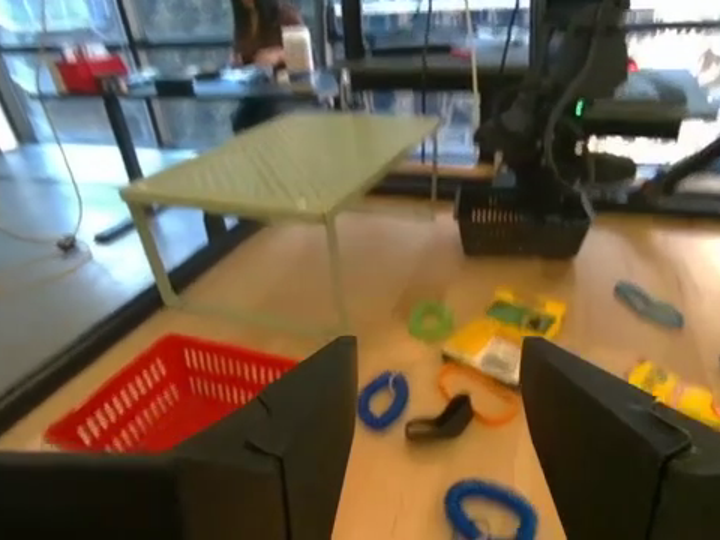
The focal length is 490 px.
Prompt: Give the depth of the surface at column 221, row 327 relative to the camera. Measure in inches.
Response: Roughly 19.4 inches.

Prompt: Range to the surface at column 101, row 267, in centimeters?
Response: Roughly 242.7 centimeters.

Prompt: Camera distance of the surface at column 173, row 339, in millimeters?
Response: Roughly 385 millimeters.

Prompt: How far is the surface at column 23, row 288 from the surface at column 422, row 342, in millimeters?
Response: Roughly 2452 millimeters.

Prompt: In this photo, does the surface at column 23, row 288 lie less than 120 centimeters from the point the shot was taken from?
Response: No.

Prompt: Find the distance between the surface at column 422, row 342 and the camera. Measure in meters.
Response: Roughly 0.444 meters.

